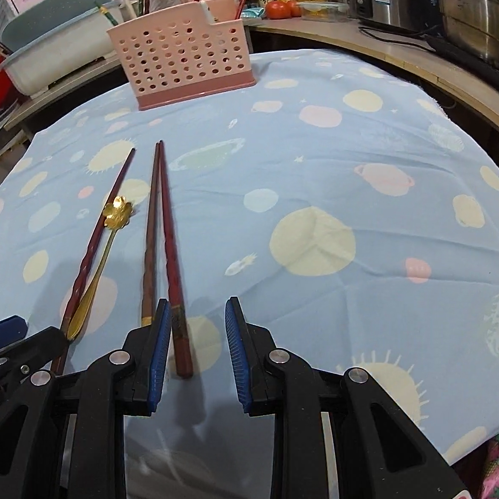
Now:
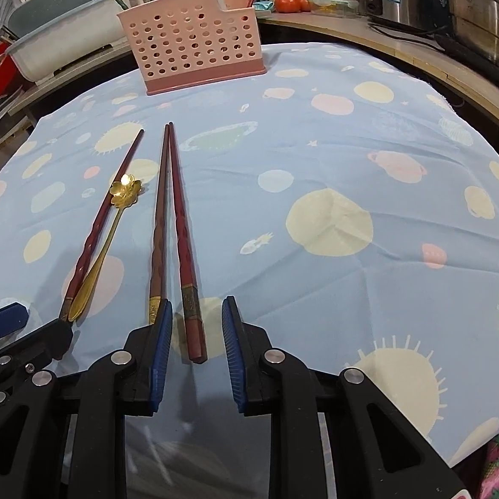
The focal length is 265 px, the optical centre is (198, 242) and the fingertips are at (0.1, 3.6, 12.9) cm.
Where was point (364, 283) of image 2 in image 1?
[345, 301]
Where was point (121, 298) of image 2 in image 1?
[115, 318]
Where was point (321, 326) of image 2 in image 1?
[301, 343]
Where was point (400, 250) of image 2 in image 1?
[382, 266]
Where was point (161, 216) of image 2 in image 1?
[151, 238]
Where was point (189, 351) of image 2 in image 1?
[177, 367]
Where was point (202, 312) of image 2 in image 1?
[189, 330]
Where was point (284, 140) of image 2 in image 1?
[270, 157]
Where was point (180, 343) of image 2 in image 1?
[170, 358]
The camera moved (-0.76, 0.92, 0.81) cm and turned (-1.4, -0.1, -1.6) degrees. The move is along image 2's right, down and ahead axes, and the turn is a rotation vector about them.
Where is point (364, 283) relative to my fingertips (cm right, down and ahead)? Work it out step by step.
Match in image 1: (345, 301)
Lens distortion: too large to triangulate
Estimated depth ≈ 11.4 cm
Right of the camera ≈ 8.5 cm
Down from the camera ≈ 2.1 cm
From the fingertips = (right, down, depth) − fingertips = (8.5, 2.1, 11.4) − (0.1, 3.6, 12.9) = (8.4, -1.5, -1.5) cm
Between the fingers? no
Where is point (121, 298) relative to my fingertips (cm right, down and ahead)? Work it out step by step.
Match in image 1: (115, 318)
Lens distortion: too large to triangulate
Estimated depth ≈ 14.7 cm
Right of the camera ≈ -4.5 cm
Down from the camera ≈ 3.2 cm
From the fingertips = (right, down, depth) − fingertips = (-4.5, 3.2, 14.7) − (0.1, 3.6, 12.9) = (-4.6, -0.4, 1.8) cm
Between the fingers? no
